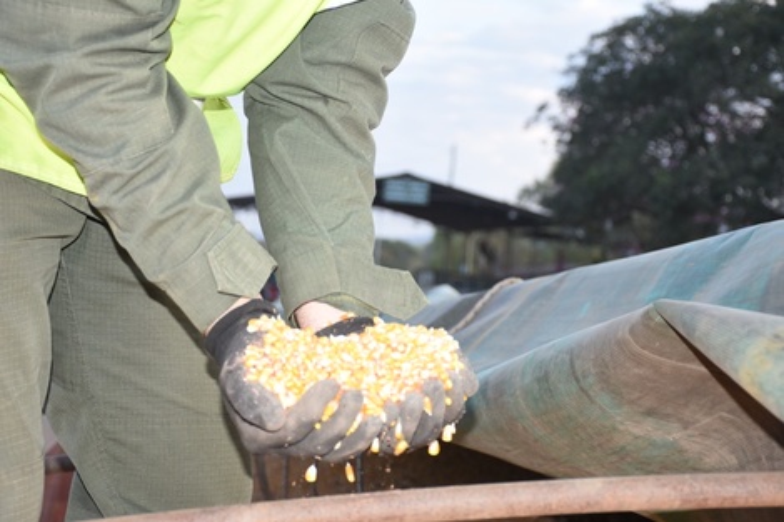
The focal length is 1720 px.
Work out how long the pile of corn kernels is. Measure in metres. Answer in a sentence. The overall length of the pile of corn kernels works out to 0.18 m.
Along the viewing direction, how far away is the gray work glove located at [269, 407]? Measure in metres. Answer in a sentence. The image puts the gray work glove located at [269, 407] at a depth of 1.32 m.
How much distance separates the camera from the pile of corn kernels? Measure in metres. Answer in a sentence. The depth of the pile of corn kernels is 1.39 m.
